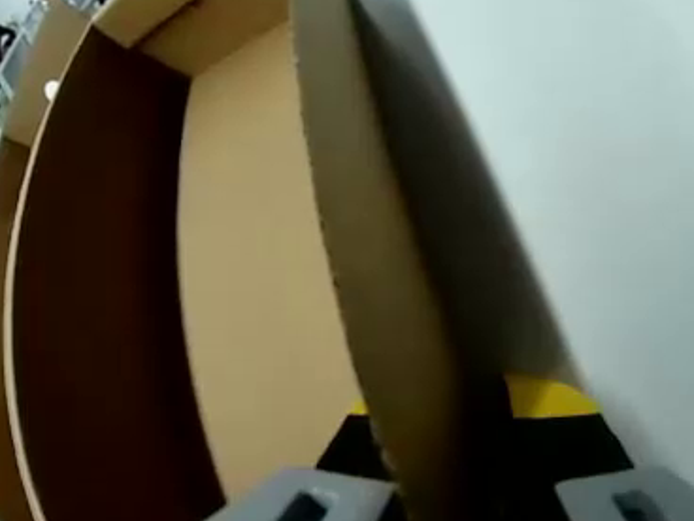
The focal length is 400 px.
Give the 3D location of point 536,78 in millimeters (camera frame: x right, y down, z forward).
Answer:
(78, -77, 141)

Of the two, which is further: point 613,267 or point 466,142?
point 466,142

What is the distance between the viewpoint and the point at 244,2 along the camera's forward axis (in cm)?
20.8

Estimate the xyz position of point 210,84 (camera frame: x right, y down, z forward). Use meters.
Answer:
(-0.101, -0.113, 0.244)

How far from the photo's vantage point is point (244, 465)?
16.3 cm

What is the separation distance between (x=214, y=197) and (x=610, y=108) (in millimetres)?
197

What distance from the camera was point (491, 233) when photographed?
136 millimetres

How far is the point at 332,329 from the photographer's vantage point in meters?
0.156

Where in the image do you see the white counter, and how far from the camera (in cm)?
[666, 216], 10.6 cm

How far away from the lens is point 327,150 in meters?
0.089

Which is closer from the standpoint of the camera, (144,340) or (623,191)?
(623,191)

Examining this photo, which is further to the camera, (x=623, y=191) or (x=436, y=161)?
(x=436, y=161)

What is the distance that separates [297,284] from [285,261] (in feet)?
0.040

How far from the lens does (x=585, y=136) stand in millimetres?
126

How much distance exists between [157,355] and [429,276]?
0.151 meters

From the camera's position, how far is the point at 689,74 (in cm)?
10.8

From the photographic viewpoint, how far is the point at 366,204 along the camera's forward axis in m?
0.106

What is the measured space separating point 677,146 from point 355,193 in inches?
4.87
